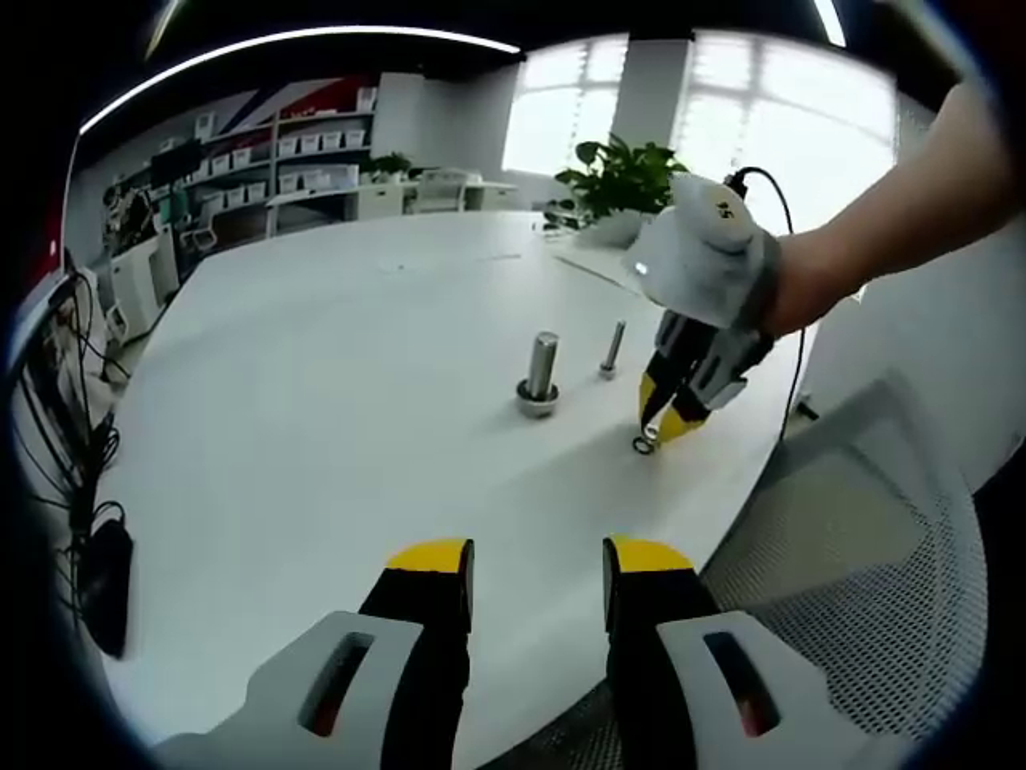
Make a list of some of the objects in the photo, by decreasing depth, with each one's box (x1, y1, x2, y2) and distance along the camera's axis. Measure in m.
white storage bin: [345, 130, 366, 148], 3.250 m
white storage bin: [322, 132, 343, 151], 3.088 m
white storage bin: [279, 173, 300, 194], 3.064 m
white storage bin: [300, 135, 321, 154], 2.934 m
gray mesh chair: [412, 168, 470, 213], 2.604 m
white storage bin: [335, 164, 359, 189], 2.295 m
green potted plant: [545, 135, 688, 247], 0.835 m

